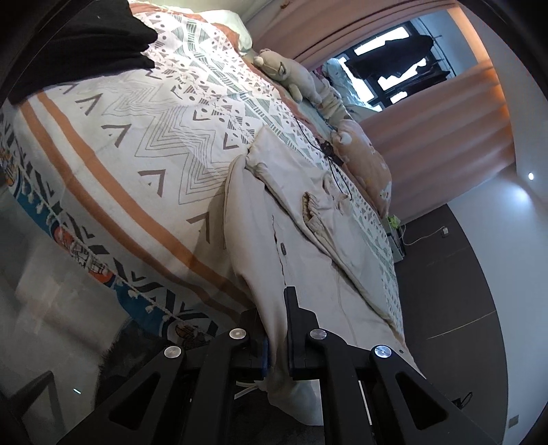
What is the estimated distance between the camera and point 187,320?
0.274m

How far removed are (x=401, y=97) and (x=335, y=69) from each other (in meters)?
1.080

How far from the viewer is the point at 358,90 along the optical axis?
6.239ft

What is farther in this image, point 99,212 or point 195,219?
point 195,219

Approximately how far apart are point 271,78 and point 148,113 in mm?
1120

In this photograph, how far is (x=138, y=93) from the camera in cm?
22.5

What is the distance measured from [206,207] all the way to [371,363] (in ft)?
0.833

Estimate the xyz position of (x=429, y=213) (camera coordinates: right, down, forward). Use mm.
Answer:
(1747, -277, 1918)

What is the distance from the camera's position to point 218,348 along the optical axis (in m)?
0.070

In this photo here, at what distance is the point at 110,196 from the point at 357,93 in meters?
2.470

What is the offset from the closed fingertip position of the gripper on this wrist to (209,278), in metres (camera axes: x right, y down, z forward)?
(-0.075, 0.012, 0.099)

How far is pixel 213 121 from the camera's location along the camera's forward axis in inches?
13.85

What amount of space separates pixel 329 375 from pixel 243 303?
20.7 cm

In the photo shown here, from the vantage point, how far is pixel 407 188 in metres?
1.774

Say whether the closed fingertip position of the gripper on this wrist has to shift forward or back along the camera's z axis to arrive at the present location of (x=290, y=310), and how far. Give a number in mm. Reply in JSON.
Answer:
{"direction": "back", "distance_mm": 34}

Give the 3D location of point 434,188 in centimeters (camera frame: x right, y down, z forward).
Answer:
(165.1, -51.7, 169.2)

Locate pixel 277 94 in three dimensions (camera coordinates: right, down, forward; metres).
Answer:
(0.010, -0.648, 0.794)

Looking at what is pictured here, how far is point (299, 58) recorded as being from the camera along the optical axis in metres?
1.187

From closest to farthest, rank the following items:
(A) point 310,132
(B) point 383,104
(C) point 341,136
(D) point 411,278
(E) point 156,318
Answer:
(E) point 156,318
(A) point 310,132
(C) point 341,136
(D) point 411,278
(B) point 383,104

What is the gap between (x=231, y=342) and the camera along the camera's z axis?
0.075 meters

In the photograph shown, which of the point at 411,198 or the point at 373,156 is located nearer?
the point at 373,156

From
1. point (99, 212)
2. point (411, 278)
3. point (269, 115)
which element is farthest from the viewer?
point (411, 278)

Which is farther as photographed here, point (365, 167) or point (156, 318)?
point (365, 167)

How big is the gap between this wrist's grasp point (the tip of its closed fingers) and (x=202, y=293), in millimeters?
142

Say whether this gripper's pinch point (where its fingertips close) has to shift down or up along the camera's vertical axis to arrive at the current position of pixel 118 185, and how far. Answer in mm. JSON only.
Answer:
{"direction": "up", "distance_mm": 90}

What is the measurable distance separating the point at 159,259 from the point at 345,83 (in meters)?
2.324

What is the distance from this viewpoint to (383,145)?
1.585 metres
